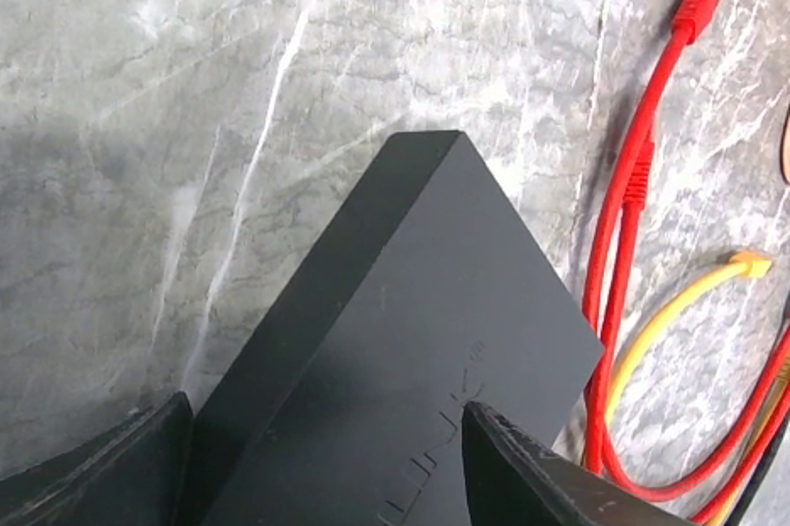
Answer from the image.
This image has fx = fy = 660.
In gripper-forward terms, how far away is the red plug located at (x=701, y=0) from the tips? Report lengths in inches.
6.4 inches
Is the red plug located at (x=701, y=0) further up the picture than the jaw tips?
yes
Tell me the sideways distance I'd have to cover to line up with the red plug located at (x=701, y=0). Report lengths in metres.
0.131 metres right
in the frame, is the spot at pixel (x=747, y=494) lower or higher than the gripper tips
lower
